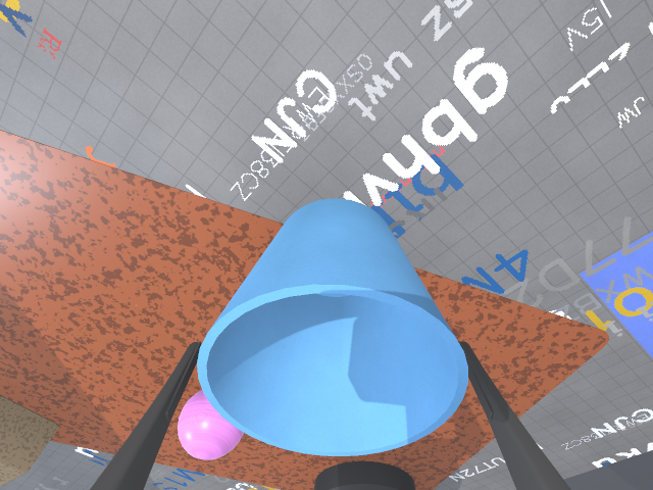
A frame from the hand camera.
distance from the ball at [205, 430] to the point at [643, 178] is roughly 10in
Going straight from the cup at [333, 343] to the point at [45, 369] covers 8in.
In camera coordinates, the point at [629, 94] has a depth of 5in.
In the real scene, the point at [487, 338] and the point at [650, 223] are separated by 4in, point to point.
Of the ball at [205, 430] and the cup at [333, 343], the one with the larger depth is the ball.
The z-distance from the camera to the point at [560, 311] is 8in.
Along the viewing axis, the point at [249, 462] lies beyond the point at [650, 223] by 5in.
